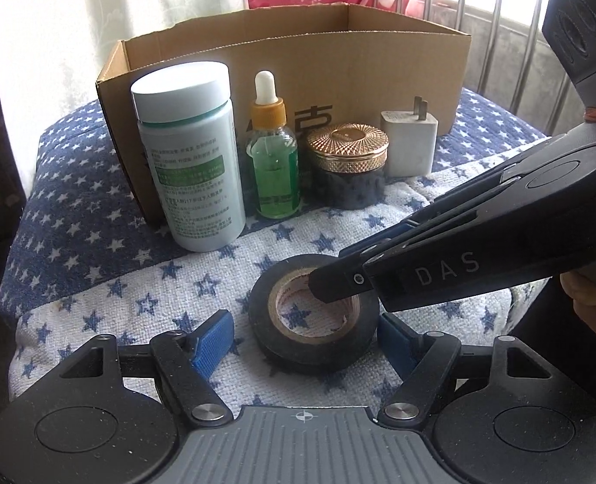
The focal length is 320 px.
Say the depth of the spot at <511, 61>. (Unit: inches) 30.6 inches
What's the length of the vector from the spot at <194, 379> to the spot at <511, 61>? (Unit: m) 1.188 meters
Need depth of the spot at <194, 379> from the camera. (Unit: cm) 7.4 centimeters
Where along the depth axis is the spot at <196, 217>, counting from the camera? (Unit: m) 0.174 meters
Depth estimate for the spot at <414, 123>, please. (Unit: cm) 21.5 centimeters
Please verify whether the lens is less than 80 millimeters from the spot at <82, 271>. no
